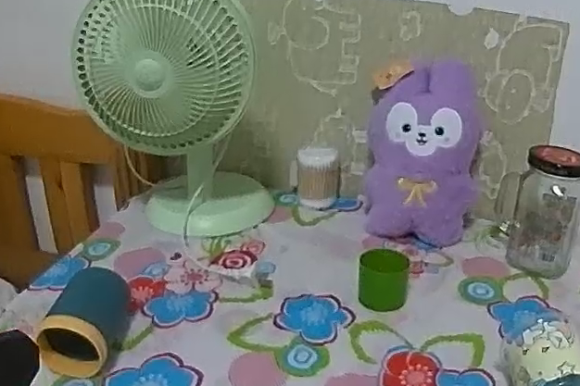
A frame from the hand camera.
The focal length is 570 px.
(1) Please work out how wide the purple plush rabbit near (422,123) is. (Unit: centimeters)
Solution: 12.7
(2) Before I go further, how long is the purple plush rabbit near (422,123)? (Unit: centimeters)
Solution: 22.0
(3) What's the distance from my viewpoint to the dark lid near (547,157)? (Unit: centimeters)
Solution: 60.6
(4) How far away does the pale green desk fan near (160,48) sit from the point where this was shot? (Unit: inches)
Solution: 21.4
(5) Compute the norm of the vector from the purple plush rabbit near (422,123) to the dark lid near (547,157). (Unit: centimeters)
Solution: 15.7
